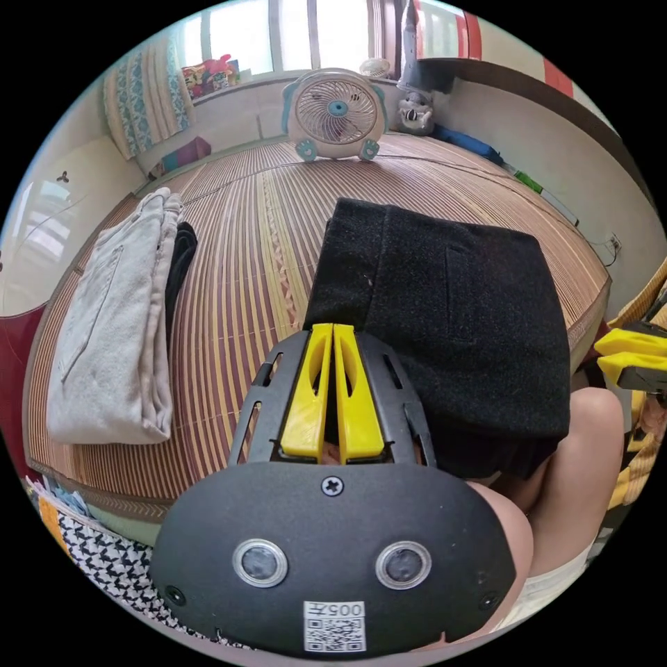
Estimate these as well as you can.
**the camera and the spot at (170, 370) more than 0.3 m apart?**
no

